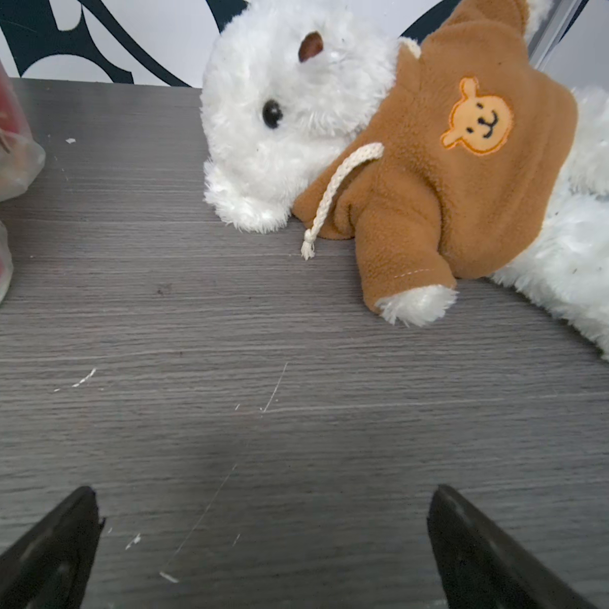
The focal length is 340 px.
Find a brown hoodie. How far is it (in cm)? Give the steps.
Pixel: (442, 208)
Endpoints: (363, 294), (527, 57)
Size in pixels = √((527 − 363)² + (294 − 57)²) = 288 px
True size ≈ 14.3 cm
Depth = focal length × true size ÷ size in pixels = 340 × 14.3 ÷ 288 = 16.9 cm
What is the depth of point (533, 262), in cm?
17.8
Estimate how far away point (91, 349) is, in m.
0.17
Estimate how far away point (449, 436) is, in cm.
16.1
